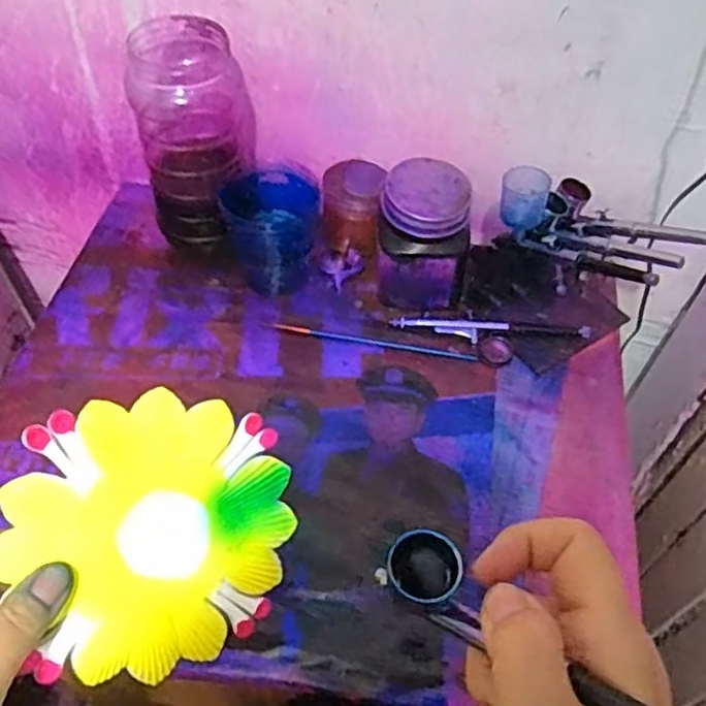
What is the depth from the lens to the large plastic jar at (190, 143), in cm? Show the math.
Edge pixels: (164, 14), (221, 240)
Physical size across the view ≈ 17.6 cm
Apparent size = √((221 − 164)² + (240 − 14)²) = 233 px
Focal length ≈ 710 px
Depth = focal length × physical size / apparent size = 710 × 17.6 / 233 = 53.6 cm
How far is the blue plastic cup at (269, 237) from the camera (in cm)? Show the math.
Edge pixels: (271, 165), (271, 295)
Physical size across the view ≈ 10.1 cm
Apparent size = 295 − 165 = 130 px
Depth = focal length × physical size / apparent size = 710 × 10.1 / 130 = 55.2 cm
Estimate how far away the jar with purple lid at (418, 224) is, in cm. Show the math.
Edge pixels: (426, 157), (422, 310)
Physical size across the view ≈ 11.5 cm
Apparent size = √((426 − 422)² + (310 − 157)²) = 153 px
Depth = focal length × physical size / apparent size = 710 × 11.5 / 153 = 53.4 cm
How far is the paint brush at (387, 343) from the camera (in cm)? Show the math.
Edge pixels: (272, 327), (478, 359)
Physical size across the view ≈ 15.7 cm
Apparent size = √((478 − 272)² + (359 − 327)²) = 208 px
Depth = focal length × physical size / apparent size = 710 × 15.7 / 208 = 53.6 cm
